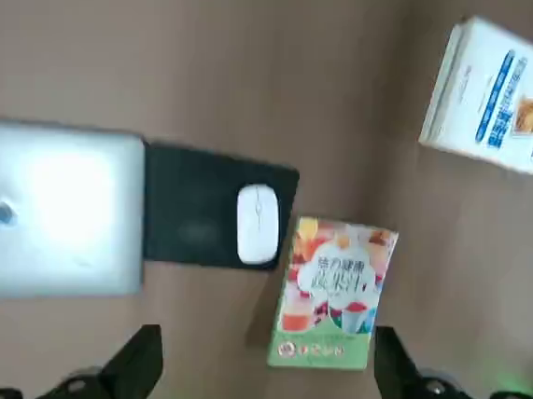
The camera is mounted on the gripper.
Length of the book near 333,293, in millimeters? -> 245 mm
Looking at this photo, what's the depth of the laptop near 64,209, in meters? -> 0.424 m
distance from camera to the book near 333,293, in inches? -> 22.6 in
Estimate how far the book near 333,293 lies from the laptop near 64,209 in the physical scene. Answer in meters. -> 0.389 m
